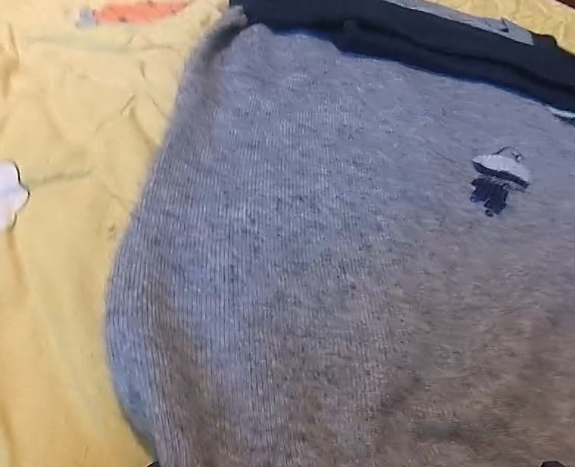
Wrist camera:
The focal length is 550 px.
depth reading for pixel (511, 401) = 17.0 cm
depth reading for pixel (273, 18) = 37.6 cm
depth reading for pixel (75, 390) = 15.4 cm
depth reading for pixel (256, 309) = 18.7 cm
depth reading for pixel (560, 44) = 57.7 cm
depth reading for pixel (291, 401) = 16.1 cm
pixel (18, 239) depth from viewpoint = 19.7 cm
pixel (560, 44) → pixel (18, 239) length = 61.4 cm
